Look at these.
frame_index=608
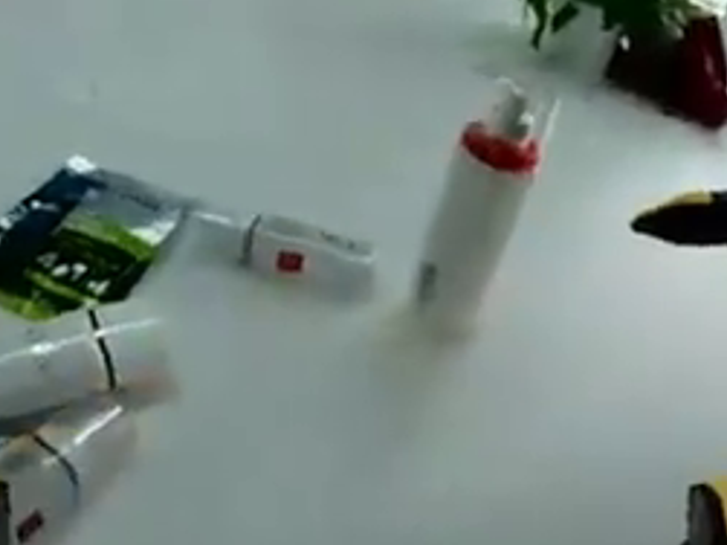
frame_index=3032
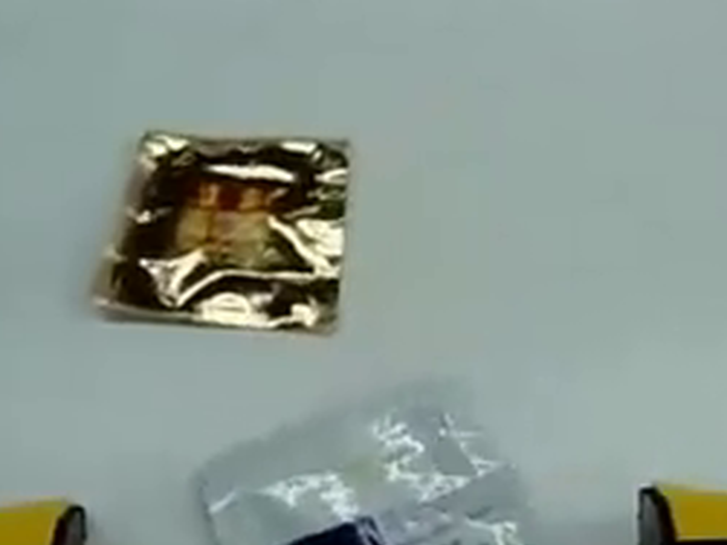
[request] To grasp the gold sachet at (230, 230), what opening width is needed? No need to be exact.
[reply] Approx. 64 mm.
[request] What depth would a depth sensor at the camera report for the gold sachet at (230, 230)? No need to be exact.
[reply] Approx. 165 mm.
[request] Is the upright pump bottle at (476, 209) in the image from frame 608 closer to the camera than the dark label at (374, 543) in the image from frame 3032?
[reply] No.
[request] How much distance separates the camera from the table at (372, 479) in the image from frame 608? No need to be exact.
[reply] Approx. 282 mm.
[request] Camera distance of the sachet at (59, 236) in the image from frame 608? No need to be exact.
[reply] Approx. 374 mm.
